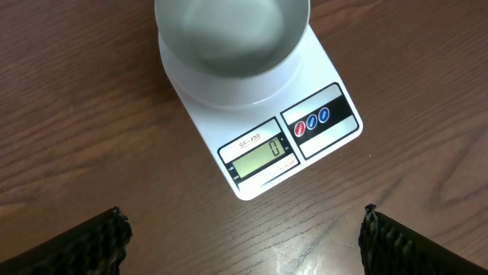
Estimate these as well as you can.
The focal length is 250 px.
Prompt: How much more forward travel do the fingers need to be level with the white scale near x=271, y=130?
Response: Close to 157 mm.

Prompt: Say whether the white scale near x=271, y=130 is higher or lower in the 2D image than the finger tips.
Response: The white scale near x=271, y=130 is higher in the 2D image.

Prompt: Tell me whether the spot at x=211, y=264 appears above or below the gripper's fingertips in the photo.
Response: The spot at x=211, y=264 appears below the gripper's fingertips in the photo.

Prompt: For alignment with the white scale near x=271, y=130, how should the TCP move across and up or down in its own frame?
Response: You'd move 27 mm right and 31 mm down.

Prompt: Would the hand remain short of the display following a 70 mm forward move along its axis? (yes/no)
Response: Yes

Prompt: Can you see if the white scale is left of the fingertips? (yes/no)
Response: No

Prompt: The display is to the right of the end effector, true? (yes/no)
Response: Yes

